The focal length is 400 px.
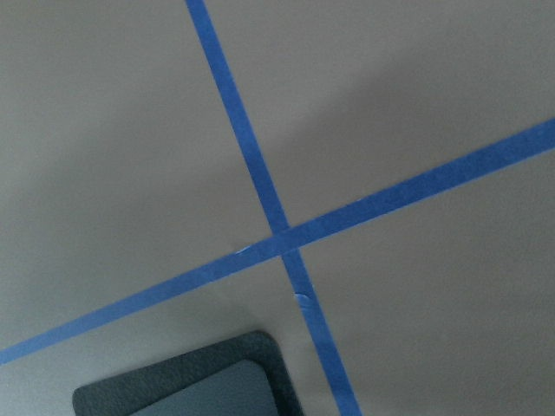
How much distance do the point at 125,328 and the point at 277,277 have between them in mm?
112

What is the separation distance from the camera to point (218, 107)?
0.209 meters

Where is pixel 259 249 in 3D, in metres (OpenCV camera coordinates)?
(-0.009, 0.022, 0.203)

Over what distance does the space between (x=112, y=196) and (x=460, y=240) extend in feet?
0.645

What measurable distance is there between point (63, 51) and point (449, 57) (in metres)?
0.236

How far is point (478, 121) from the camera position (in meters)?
0.159

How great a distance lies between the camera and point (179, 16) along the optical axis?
8.56 inches

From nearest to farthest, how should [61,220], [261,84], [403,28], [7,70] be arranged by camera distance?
[403,28] < [261,84] < [61,220] < [7,70]

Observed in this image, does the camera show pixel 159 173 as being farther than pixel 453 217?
Yes

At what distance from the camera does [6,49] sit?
291mm

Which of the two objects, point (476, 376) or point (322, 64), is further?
point (322, 64)

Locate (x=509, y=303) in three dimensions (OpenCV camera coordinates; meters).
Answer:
(0.091, 0.038, 0.156)

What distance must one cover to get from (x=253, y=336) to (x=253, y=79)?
131mm

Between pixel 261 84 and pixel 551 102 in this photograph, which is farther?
pixel 261 84

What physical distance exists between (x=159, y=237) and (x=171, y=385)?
85mm

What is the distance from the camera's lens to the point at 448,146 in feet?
0.537

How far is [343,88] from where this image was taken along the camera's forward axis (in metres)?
0.181

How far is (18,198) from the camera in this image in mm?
290

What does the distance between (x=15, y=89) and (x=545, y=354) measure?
0.351 metres

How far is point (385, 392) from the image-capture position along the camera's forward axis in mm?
178

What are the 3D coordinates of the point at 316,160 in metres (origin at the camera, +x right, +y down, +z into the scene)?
(0.018, -0.022, 0.188)

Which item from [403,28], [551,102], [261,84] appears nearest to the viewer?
[551,102]

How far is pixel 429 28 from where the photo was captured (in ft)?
0.542
